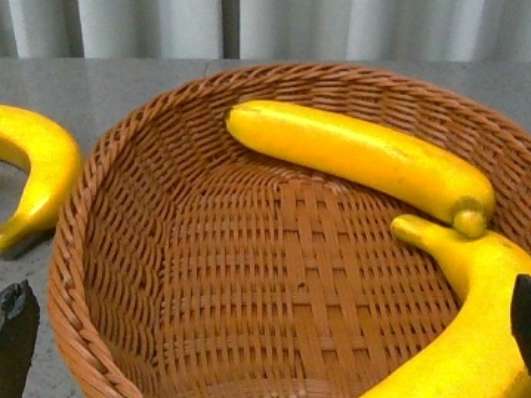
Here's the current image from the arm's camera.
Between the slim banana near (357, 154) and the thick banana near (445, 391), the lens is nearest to the thick banana.
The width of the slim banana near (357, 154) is 4.1cm.
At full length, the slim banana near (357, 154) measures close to 17.4cm.
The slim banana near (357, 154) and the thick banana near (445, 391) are 17.8cm apart.
